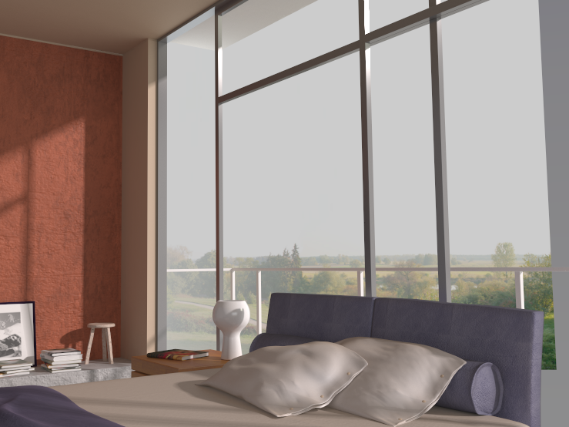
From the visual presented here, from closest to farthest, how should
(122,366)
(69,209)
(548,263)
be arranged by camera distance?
1. (122,366)
2. (69,209)
3. (548,263)

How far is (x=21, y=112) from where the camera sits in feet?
19.5

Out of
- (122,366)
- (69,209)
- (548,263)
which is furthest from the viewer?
(548,263)

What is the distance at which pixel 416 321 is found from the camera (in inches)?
116

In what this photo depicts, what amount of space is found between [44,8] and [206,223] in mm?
17844

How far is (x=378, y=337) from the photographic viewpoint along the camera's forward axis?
10.2 feet

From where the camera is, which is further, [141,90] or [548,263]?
[548,263]

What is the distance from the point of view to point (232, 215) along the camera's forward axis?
23.0 meters

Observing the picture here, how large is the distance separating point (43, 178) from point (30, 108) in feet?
2.08

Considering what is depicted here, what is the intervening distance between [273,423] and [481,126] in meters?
21.7

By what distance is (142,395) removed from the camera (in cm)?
291

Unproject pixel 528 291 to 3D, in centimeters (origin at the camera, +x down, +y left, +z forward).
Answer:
(251, -785, 2226)

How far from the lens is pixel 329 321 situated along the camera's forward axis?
11.2ft

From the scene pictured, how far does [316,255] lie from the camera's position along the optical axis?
2274cm

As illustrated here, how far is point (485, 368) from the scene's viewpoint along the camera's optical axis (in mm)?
2515

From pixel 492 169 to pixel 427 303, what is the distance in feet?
67.9

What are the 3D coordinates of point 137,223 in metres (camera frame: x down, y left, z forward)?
(0.09, 1.33, 6.14)

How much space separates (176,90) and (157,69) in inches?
700

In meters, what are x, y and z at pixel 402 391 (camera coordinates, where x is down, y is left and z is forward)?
(0.64, -0.43, 2.50)

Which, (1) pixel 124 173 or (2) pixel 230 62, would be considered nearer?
(1) pixel 124 173

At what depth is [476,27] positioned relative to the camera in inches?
905

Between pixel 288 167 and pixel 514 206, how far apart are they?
750 centimetres
